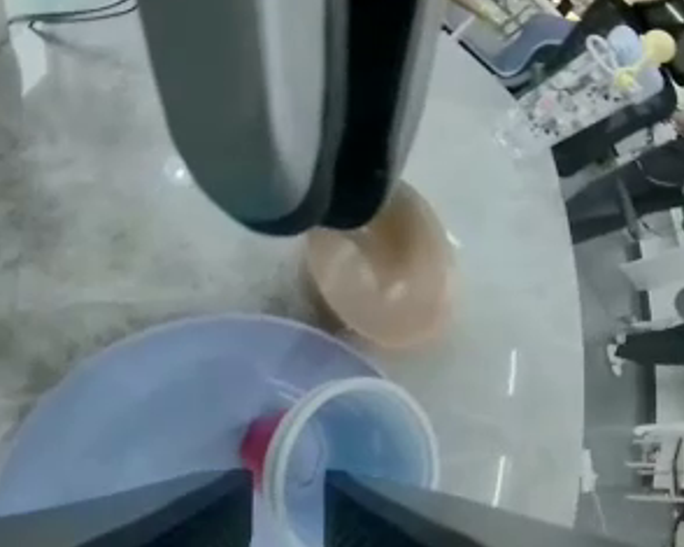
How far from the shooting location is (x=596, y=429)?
1.936 metres

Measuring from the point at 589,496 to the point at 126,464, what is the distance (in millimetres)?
2635

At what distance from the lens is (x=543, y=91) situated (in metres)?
0.396

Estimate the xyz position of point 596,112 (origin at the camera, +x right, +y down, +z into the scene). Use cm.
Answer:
(30.9, -19.4, 36.6)

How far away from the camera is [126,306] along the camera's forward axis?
0.170m

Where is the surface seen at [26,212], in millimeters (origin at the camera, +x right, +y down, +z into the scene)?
(-176, -38, 151)

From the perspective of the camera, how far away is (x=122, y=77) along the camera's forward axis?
8.02 inches

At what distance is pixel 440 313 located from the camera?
0.758 ft

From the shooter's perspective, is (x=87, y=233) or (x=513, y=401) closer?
(x=87, y=233)

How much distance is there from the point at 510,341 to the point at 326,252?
8.74 inches

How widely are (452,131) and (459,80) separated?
0.125m

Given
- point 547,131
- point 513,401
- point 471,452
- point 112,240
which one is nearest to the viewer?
point 112,240

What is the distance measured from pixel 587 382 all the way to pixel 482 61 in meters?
1.947

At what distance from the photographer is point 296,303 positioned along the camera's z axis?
22.7 centimetres

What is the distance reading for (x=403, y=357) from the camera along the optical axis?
0.861 feet

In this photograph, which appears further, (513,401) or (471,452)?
(513,401)

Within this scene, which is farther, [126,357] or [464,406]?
[464,406]

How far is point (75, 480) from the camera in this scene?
127 mm

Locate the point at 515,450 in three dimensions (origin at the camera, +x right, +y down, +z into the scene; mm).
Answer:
(173, 168, 306)

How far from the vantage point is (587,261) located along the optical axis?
8.033 feet

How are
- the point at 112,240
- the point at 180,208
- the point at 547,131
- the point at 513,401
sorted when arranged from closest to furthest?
the point at 112,240 < the point at 180,208 < the point at 513,401 < the point at 547,131

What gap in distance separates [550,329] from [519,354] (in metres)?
0.082

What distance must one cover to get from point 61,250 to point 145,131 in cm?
9.7
